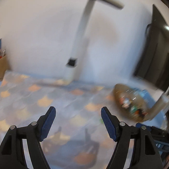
Prompt: Please report the distance between the lens and point 101,98. Answer in inches. Answer in a sentence.
Response: That's 15.0 inches.

Prompt: Please report the distance between the lens and the white lamp post at 77,45. Answer in inches. Answer in a sentence.
Response: That's 11.1 inches.

Prompt: Please report the distance between the lens and point 105,150. Answer in inches. Answer in a sentence.
Response: That's 6.8 inches.

Prompt: Please report the distance between the lens and point 57,37. Answer in inches. Answer in a sentence.
Response: That's 12.1 inches.

Prompt: Please report the distance between the lens and point 57,26. Answer in inches. Answer in a sentence.
Response: That's 10.9 inches.

Prompt: Please report the distance between the lens and point 35,96. Answer in inches. Answer in a sentence.
Response: That's 10.0 inches.

Prompt: Along the viewing direction, how far away is point 36,114? Answer in inches. Tell me briefly.
Response: Looks like 8.0 inches.

Prompt: Point 62,87 is how far from point 101,98? Answer in inches. Answer in a sentence.
Response: That's roughly 7.6 inches.

